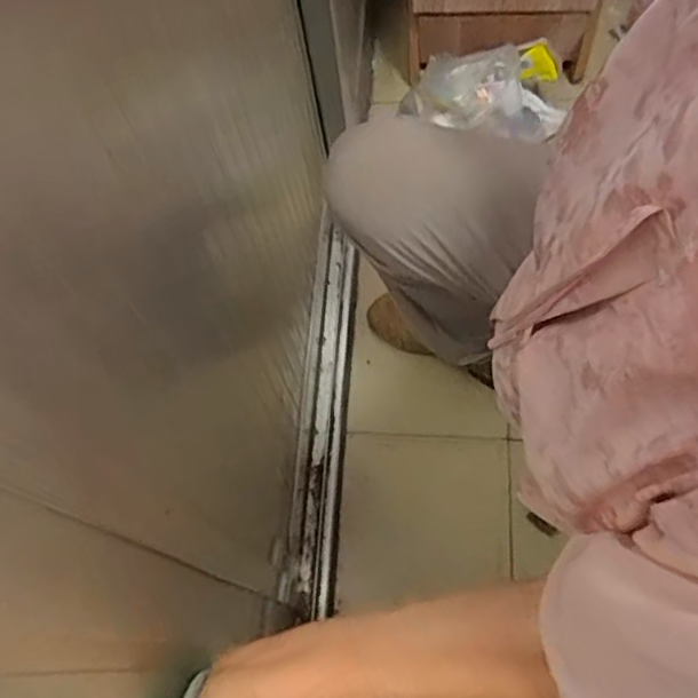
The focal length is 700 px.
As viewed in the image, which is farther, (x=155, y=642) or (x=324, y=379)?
(x=324, y=379)

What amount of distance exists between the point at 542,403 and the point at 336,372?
633 millimetres

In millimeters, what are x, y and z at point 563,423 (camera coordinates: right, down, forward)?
(107, 38, 349)

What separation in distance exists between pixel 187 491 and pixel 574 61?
91.9cm

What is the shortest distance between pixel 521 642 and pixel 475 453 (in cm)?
58.9

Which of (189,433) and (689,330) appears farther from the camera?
(189,433)

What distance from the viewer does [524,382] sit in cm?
38.0

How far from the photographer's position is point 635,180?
29.2 cm

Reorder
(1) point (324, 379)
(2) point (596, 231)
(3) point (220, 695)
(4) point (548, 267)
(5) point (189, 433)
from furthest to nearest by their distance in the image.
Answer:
(1) point (324, 379)
(5) point (189, 433)
(3) point (220, 695)
(4) point (548, 267)
(2) point (596, 231)

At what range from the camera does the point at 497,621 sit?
0.391 meters

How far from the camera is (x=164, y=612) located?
31.65 inches

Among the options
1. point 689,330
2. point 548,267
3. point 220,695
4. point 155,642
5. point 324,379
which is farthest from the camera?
point 324,379

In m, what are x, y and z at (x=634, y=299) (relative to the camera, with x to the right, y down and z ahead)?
(0.128, -0.022, 0.312)

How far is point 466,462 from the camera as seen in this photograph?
0.956 meters

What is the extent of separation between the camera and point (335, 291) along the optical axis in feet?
3.401

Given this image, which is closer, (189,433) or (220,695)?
(220,695)

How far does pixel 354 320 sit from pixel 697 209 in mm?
766

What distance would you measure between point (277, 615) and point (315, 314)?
1.358 feet

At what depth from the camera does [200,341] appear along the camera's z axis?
101.0 cm

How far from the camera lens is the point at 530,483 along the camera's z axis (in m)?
0.551

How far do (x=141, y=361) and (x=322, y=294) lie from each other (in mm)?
280

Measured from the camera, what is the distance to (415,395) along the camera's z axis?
3.253 ft

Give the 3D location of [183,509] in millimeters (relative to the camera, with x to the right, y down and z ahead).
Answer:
(-200, 194, 843)
